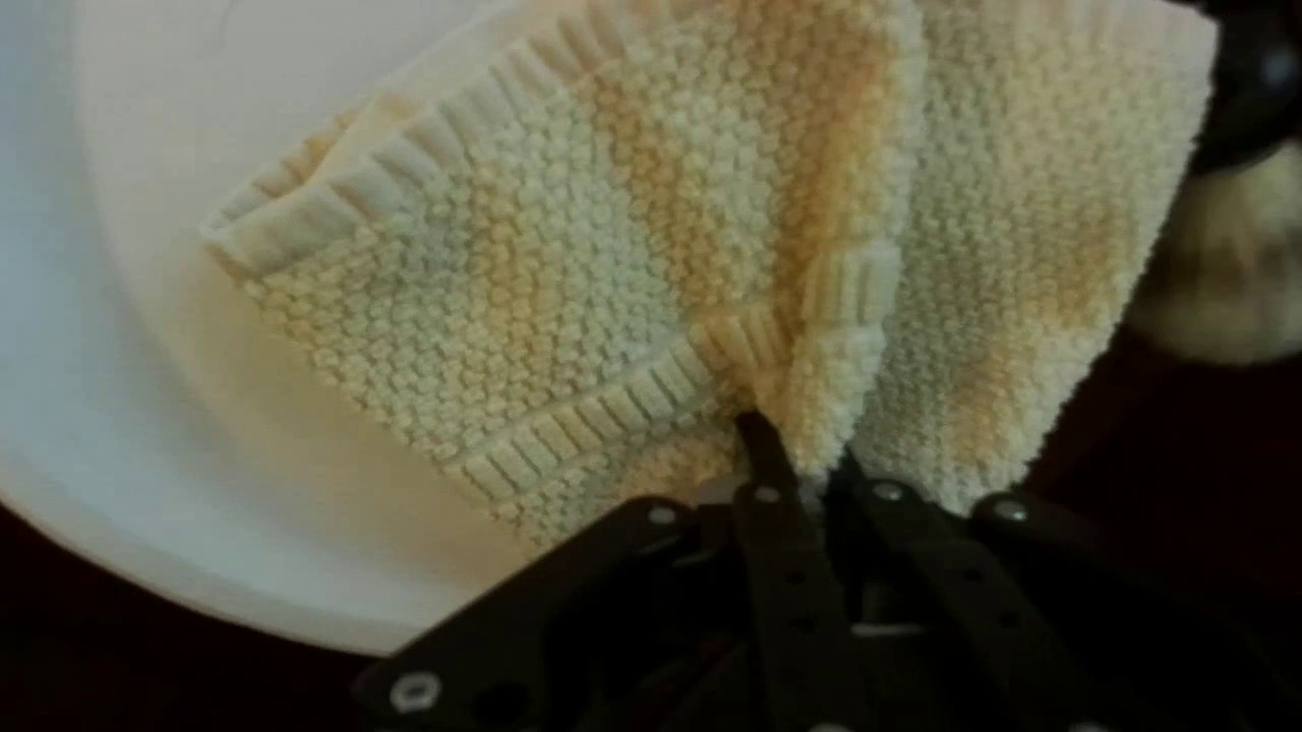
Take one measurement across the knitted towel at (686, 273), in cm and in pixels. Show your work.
Actual size ≈ 18.1 cm
Edge pixels: (234, 273), (1138, 273)
Apparent size = 1138 − 234 = 904 px
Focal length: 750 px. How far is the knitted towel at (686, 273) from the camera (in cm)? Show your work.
Depth = focal length × actual size / apparent size = 750 × 18.1 / 904 = 15.0 cm
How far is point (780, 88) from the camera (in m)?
0.143
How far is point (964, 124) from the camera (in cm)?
14.7
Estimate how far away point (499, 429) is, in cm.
16.3
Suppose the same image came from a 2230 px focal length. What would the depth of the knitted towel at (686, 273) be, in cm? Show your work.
Depth = focal length × actual size / apparent size = 2230 × 18.1 / 904 = 44.6 cm
